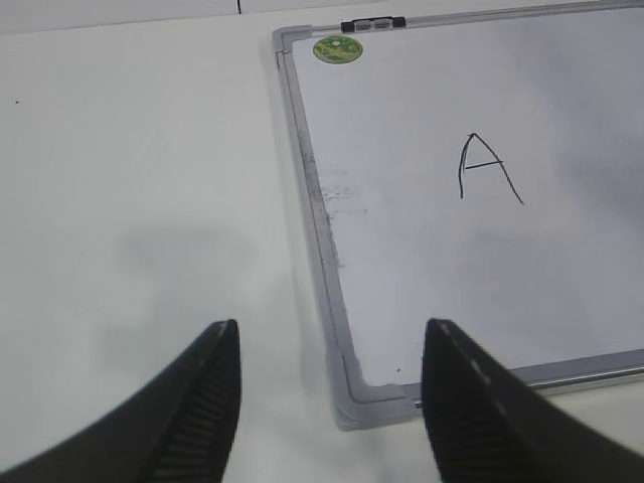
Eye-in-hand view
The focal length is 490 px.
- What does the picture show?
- A whiteboard with a grey frame lies on a pale surface, with a letter drawn on it in dark lines and two dark gripper fingers at the bottom edge.
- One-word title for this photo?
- Whiteboard
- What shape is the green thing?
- Oval
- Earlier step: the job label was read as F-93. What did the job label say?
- F-93
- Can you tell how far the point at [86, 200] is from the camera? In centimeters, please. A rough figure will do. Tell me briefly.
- About 42 cm.
